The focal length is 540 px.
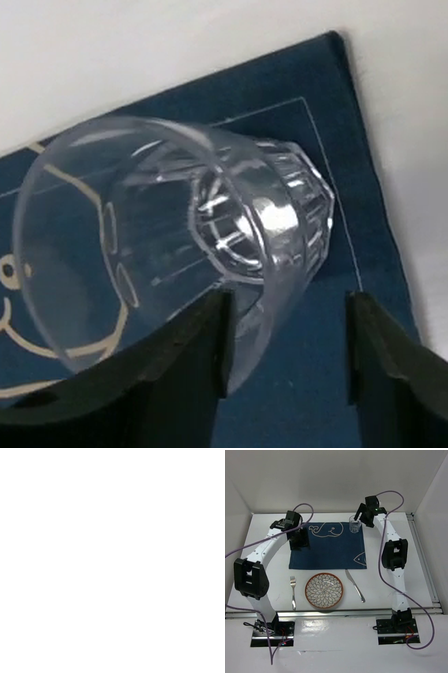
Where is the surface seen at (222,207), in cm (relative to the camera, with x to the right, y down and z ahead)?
(0.0, -0.7, 21.6)

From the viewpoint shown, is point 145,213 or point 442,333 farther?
point 145,213

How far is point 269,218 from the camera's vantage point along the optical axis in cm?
18.3

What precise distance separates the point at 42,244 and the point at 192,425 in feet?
0.616

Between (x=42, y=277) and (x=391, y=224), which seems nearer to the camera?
(x=391, y=224)

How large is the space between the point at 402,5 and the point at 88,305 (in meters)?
0.196

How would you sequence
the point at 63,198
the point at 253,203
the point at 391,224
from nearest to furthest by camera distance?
the point at 253,203, the point at 391,224, the point at 63,198

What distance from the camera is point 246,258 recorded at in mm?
218

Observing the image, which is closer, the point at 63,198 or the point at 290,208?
the point at 290,208

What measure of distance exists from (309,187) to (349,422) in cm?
10.4

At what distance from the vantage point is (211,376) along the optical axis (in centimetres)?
12.2

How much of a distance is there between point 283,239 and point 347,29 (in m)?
0.083

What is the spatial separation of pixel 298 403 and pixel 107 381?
0.545ft

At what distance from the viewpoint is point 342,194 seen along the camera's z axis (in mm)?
208

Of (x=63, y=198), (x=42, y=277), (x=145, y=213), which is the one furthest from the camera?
(x=42, y=277)

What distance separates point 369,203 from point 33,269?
0.169 meters

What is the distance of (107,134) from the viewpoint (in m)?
0.234

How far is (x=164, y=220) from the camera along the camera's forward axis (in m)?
0.232

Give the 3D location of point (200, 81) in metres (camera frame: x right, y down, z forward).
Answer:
(-0.009, -0.059, 0.228)

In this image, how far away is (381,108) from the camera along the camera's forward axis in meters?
0.196

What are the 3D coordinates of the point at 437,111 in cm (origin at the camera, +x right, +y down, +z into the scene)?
(7.7, -4.1, 18.6)

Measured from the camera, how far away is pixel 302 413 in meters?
0.236

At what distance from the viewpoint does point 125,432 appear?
7.0cm
